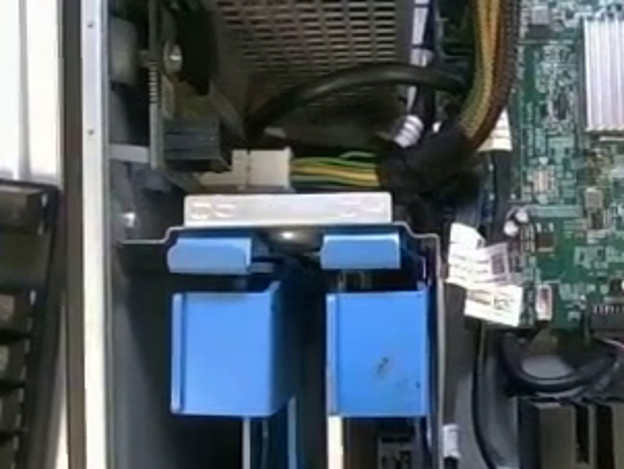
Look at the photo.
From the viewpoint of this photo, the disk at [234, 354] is 17 cm away.
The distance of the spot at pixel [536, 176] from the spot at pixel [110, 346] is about 19 cm.
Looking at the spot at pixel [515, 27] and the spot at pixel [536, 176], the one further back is the spot at pixel [536, 176].
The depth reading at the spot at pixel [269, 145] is 25 cm.
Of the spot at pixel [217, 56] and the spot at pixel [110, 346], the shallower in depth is the spot at pixel [110, 346].
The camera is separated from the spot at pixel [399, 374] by 17 cm.
